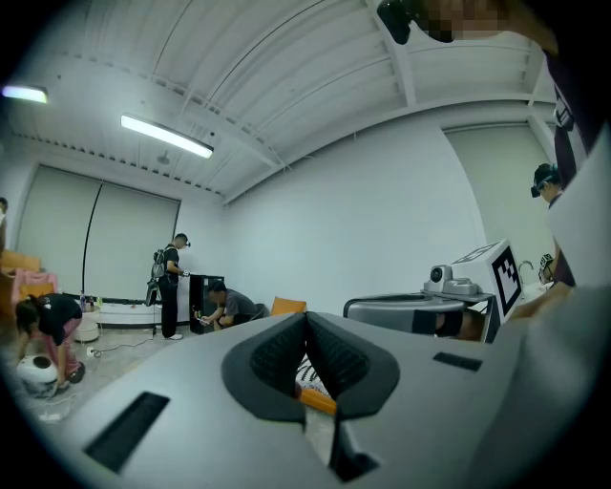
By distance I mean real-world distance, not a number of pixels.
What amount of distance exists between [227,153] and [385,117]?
7.882 feet

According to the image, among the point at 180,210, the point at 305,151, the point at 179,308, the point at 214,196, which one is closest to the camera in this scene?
the point at 305,151

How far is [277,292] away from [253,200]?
6.302 feet

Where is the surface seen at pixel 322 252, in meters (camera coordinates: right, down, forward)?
(0.201, 0.143, 1.689)

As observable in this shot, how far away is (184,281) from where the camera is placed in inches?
100.52

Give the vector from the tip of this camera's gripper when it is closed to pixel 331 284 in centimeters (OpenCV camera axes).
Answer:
(28.6, 43.1, 143.8)

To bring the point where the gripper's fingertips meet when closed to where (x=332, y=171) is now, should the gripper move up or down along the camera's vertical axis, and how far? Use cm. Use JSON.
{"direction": "up", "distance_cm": 95.8}

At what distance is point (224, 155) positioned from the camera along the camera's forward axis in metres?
2.113

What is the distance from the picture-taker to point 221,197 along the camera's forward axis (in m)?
3.523

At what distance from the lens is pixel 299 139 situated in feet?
6.309

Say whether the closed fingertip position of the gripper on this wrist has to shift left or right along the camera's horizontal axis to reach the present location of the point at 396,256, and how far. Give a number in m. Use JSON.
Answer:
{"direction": "right", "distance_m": 0.823}

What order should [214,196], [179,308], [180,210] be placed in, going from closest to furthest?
1. [179,308]
2. [180,210]
3. [214,196]

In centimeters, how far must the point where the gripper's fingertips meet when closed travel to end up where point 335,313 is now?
156.7

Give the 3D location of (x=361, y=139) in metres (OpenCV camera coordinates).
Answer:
(0.719, -1.291, 1.565)

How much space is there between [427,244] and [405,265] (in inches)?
10.48

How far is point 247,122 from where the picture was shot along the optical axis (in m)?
1.568

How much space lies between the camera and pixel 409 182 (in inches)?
46.33

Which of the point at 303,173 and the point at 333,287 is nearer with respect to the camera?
the point at 333,287

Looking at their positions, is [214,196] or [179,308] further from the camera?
[214,196]

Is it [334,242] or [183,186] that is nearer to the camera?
[334,242]

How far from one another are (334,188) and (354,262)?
0.923m

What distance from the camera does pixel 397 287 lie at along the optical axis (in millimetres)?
1130

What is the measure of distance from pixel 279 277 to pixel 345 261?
1.036m

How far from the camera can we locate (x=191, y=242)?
2.853m

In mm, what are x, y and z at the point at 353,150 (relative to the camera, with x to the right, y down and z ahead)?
(617, -1148, 1615)

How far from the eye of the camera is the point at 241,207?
10.255 ft

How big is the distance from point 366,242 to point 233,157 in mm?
2514
